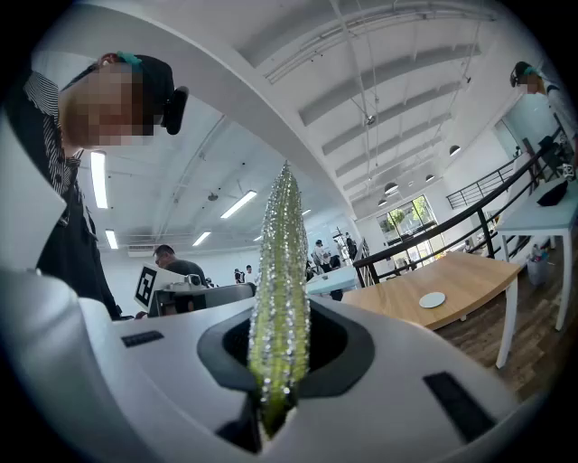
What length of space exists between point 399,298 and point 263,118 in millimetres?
1586

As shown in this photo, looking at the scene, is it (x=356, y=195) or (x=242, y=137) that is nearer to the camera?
(x=242, y=137)

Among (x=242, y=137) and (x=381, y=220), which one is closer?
(x=242, y=137)

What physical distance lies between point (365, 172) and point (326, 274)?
5.17 metres

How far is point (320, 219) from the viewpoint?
6638 millimetres

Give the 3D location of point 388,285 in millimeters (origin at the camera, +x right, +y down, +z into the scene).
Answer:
(918, 532, 1040)

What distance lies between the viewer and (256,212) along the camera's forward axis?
5.88 metres

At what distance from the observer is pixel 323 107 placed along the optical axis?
211.6cm

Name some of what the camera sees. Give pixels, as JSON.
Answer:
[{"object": "plate", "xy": [432, 299]}, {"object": "cloth", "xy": [282, 270]}]

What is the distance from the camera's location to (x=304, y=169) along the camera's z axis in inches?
59.39

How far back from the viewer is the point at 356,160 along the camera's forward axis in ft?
14.88

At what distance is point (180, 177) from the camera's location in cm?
236.6

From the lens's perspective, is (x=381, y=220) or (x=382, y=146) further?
(x=381, y=220)

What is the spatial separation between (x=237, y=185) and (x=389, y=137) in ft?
18.01

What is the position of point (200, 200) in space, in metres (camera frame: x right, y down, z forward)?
(-2.630, -0.809, 3.545)

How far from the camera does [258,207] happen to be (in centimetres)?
554.5

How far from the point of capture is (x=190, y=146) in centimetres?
185.9

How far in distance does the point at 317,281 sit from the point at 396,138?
563.7 centimetres
